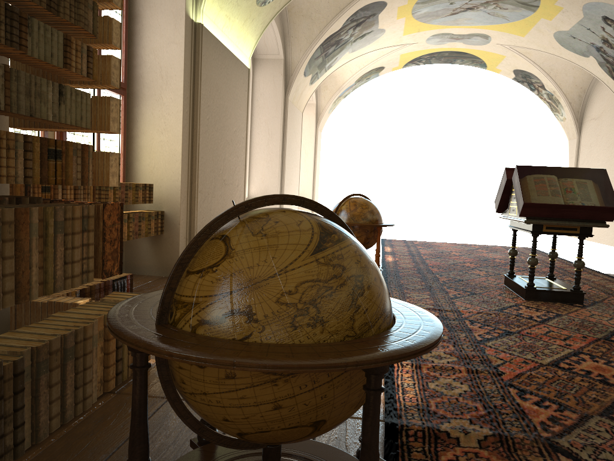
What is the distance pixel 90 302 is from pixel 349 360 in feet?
9.57

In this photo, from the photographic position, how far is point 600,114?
67.0 feet

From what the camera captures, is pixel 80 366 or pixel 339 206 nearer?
pixel 80 366

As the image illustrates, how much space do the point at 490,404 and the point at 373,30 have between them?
16.1m

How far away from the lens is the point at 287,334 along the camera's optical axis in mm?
1671

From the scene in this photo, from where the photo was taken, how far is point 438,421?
11.2 feet

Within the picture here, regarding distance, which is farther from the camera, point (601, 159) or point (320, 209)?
point (601, 159)

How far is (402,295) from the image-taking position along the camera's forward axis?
25.1 feet

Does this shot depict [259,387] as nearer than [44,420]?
Yes

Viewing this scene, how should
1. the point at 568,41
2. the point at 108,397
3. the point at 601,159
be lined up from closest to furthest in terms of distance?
the point at 108,397 < the point at 568,41 < the point at 601,159

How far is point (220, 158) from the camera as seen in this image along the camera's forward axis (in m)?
9.82

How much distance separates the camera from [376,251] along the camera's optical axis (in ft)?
27.3

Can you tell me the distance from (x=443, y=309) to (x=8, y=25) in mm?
5509

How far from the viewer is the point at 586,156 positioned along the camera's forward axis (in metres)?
21.6

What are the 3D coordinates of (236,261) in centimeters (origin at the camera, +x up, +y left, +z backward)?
(-7, 23, -176)

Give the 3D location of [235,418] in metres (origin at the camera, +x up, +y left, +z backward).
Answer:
(-0.59, 0.24, -1.78)

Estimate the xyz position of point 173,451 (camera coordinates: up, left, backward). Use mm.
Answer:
(-1153, 732, -2915)

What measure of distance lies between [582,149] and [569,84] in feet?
9.00

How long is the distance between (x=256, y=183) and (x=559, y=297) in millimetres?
10179

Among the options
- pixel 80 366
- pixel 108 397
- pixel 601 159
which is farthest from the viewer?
pixel 601 159

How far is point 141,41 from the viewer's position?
26.5 feet

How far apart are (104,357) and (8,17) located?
213 centimetres

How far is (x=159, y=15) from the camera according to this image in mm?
7993
